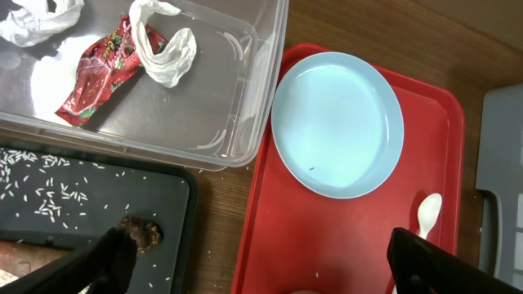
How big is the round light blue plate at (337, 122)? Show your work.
Real span ~ 18.5 cm
Edges: (337, 53), (337, 198)
Span in pixels = 198 - 53 = 145 px
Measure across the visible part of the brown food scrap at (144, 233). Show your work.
Real span ~ 4.2 cm
Edges: (129, 216), (155, 246)
Span in pixels = sqrt((155 - 129)**2 + (246 - 216)**2) = 40 px
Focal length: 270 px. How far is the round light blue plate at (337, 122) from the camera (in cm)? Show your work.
Depth = focal length * real span / span in pixels = 270 * 18.5 / 145 = 34.4 cm
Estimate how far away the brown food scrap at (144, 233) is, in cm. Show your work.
Depth = focal length * real span / span in pixels = 270 * 4.2 / 40 = 28.4 cm
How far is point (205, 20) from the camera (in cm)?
31.8
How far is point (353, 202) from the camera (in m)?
0.34
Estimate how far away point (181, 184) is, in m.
0.29
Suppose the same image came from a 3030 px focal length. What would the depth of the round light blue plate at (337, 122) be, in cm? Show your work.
Depth = focal length * real span / span in pixels = 3030 * 18.5 / 145 = 386.6 cm
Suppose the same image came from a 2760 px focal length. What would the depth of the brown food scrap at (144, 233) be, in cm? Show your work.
Depth = focal length * real span / span in pixels = 2760 * 4.2 / 40 = 289.8 cm
